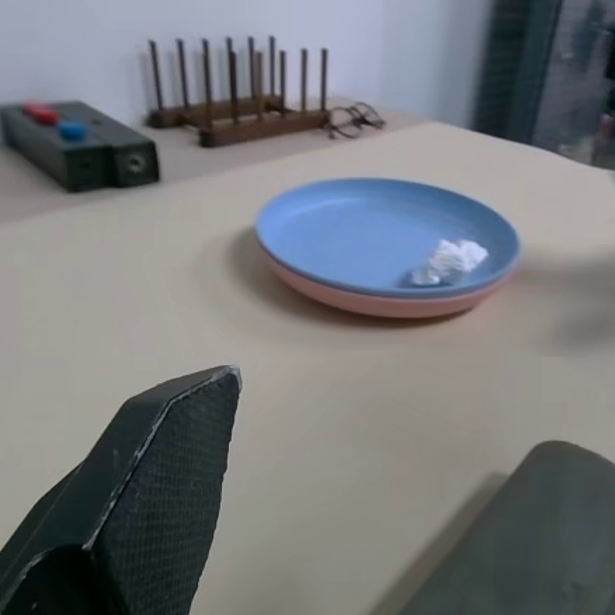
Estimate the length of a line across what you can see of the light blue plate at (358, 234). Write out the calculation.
Actual span ≈ 18.7 cm
Edge pixels: (257, 226), (518, 248)
Span in the image = √((518 − 257)² + (248 − 226)²) = 262 px
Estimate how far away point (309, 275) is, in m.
0.338
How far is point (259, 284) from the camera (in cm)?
37.8
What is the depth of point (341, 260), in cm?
40.3
